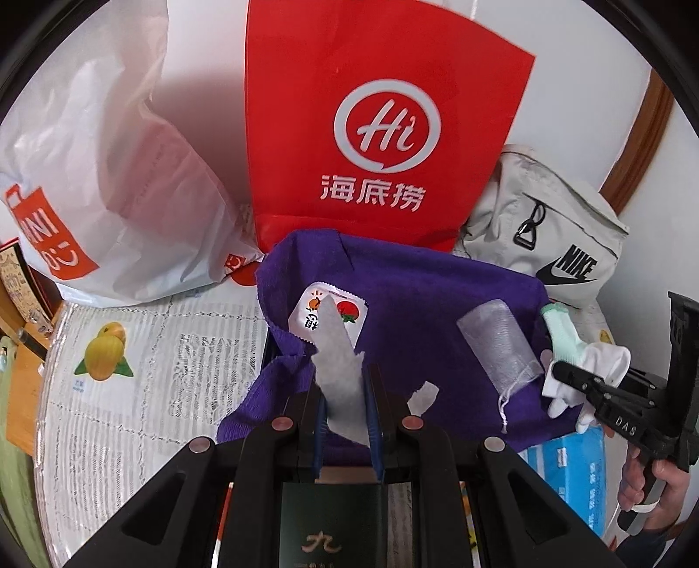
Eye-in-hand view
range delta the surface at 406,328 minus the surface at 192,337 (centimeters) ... 4
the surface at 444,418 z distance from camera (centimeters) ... 21
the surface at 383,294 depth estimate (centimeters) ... 28
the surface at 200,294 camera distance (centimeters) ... 25
